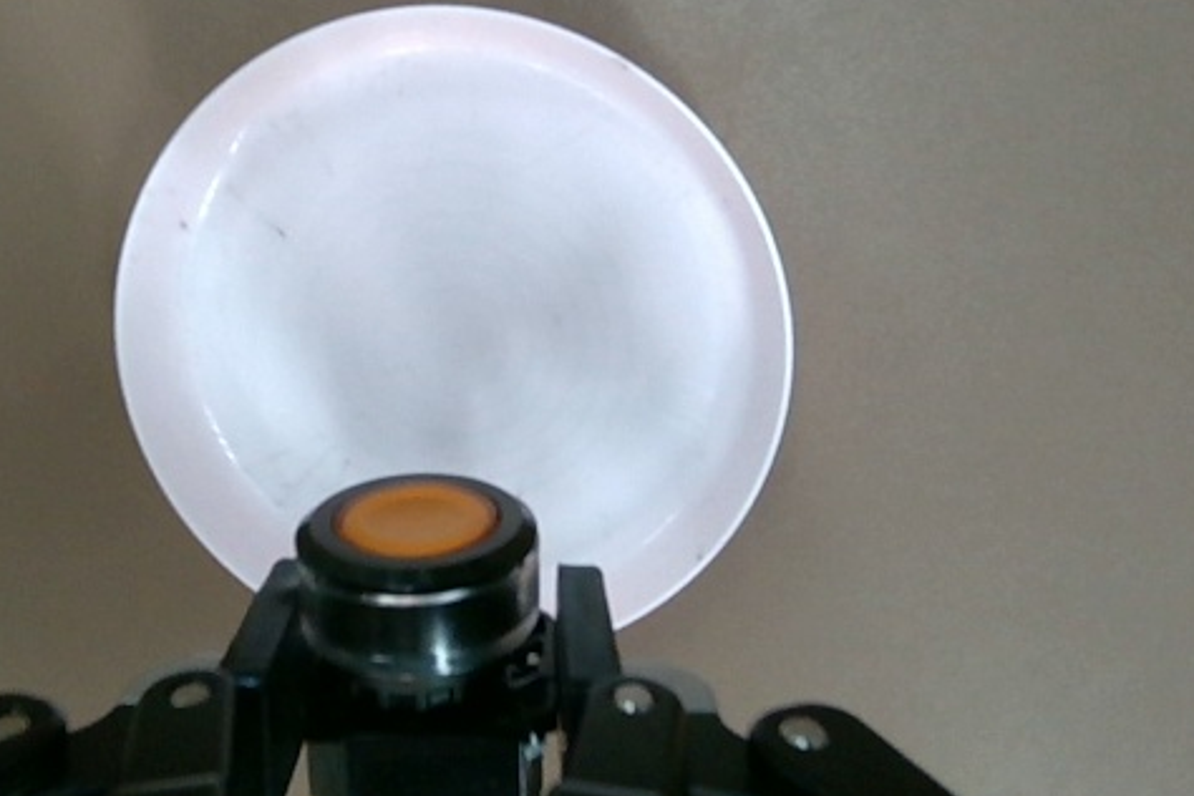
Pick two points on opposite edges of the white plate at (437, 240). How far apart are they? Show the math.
True size ≈ 18.2 cm
Edges: (119, 272), (790, 341)
Apparent size = √((790 − 119)² + (341 − 272)²) = 675 px
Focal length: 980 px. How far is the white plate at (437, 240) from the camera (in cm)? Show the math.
Distance from the camera = focal length × true size / apparent size = 980 × 18.2 / 675 = 26.4 cm
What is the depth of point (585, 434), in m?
0.28
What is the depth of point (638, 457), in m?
0.28
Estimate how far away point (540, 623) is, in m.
0.15
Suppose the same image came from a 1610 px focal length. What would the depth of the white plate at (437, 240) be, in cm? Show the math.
Distance from the camera = focal length × true size / apparent size = 1610 × 18.2 / 675 = 43.4 cm
